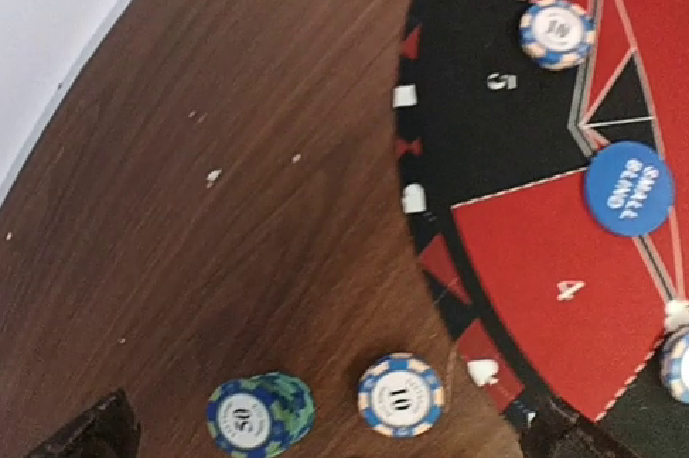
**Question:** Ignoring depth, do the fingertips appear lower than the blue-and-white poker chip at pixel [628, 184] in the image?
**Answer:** yes

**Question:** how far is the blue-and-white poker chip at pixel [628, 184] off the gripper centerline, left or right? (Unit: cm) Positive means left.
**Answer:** -15.0

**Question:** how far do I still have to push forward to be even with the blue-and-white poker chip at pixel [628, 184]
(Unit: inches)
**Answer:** 5.0

